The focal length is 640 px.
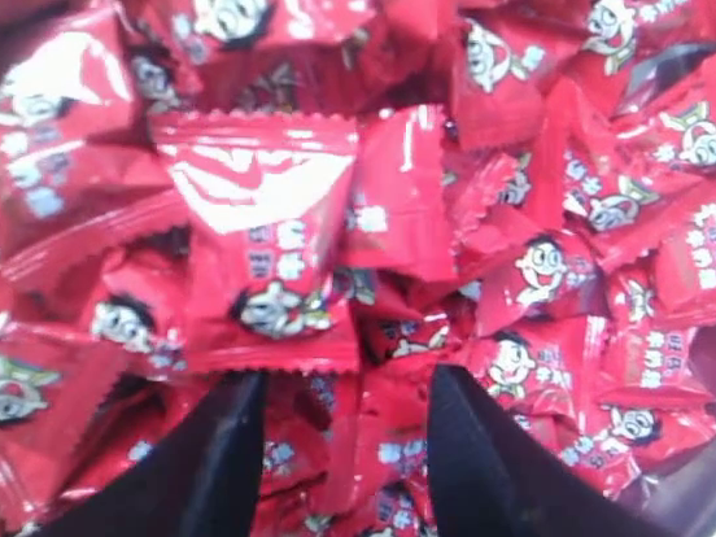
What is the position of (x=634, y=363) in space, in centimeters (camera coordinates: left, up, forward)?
(-6.6, -2.3, 15.6)

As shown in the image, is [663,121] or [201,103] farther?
[663,121]

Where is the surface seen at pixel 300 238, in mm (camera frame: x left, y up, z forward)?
(9, 5, 96)

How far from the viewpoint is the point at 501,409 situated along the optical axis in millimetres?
99

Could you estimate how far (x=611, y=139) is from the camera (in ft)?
0.461

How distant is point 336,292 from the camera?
104 mm

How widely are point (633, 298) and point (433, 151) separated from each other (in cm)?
7.8

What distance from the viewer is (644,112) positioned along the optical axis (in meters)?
0.148

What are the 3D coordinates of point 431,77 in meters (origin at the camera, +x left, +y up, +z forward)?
(-0.013, 0.034, 0.113)

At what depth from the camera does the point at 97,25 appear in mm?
97

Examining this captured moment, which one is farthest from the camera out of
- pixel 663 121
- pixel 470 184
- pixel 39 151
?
pixel 663 121

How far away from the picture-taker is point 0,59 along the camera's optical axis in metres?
0.095

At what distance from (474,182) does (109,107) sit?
6.7 cm

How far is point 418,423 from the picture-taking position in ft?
0.421

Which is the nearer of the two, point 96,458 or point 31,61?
point 31,61

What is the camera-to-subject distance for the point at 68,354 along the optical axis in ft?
0.341

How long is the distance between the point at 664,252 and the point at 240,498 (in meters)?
0.112

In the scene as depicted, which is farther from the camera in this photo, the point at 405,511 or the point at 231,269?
the point at 405,511

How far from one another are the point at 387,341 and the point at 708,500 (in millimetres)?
90

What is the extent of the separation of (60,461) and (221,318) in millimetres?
49

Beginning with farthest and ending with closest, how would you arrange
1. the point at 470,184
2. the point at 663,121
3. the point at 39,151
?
the point at 663,121
the point at 470,184
the point at 39,151

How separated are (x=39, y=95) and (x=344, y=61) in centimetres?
4.8

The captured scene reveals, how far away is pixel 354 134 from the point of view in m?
0.099
